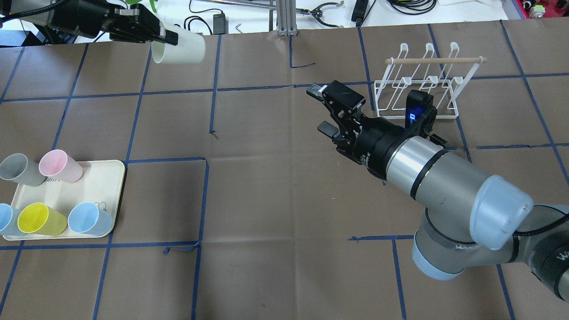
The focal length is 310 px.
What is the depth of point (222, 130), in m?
0.935
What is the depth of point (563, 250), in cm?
36.8
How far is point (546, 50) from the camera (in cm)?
98.9
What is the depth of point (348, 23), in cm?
117.9
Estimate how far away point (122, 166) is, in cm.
89.8
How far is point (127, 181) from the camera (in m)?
0.875
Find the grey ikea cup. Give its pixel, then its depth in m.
(15, 167), 0.860 m
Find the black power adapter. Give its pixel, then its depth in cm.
(219, 22), 121.4 cm
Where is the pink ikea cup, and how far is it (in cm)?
(57, 162), 87.1 cm
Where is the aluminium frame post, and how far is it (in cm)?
(286, 24), 102.6 cm
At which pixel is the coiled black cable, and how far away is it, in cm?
(409, 7), 120.8 cm
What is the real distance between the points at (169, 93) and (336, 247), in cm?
69.9
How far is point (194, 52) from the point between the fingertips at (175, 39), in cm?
4.2
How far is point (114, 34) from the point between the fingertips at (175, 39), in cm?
9.9
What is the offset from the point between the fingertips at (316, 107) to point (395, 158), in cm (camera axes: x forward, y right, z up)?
-13.3, 8.9, -8.8
